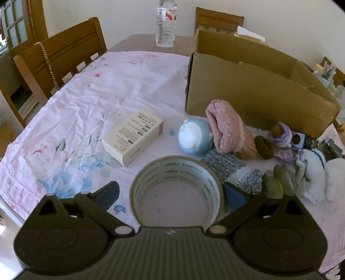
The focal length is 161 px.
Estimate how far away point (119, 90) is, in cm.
29.7
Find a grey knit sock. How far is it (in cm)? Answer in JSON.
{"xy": [228, 167], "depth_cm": 16.0}
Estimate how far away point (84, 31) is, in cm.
41.8
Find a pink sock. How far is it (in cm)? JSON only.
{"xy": [228, 131], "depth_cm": 16.7}
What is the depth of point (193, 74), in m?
0.202
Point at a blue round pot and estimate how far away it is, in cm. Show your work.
Position in the image: (194, 137)
Edge pixels: (195, 118), (195, 155)
Size in pixels = 155 - 118 = 37 px
True size: about 4.4 cm
Depth = focal length * true size / size in pixels = 161 * 4.4 / 37 = 19.1 cm
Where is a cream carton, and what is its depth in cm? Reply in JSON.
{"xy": [133, 137], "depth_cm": 19.5}
